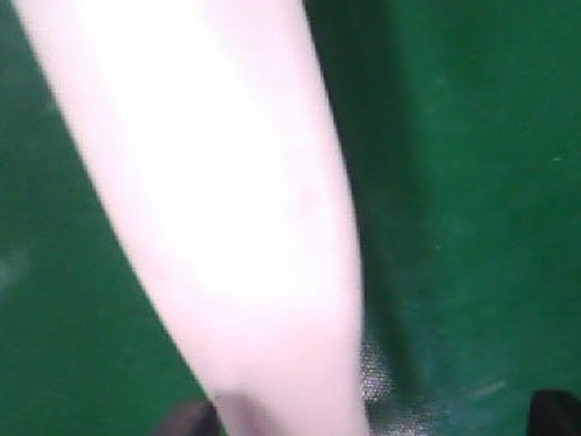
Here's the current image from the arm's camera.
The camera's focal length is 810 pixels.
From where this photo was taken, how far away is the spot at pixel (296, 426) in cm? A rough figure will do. About 12 cm.
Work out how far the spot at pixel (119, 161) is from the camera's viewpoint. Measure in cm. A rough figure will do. About 11 cm.
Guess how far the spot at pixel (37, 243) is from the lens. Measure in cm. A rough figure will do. About 20 cm.
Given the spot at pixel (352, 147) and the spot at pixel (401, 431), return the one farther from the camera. The spot at pixel (401, 431).
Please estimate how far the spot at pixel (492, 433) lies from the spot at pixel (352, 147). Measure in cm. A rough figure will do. About 9 cm.
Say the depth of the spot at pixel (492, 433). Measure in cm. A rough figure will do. About 22 cm.
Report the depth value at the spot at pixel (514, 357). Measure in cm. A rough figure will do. About 21 cm.
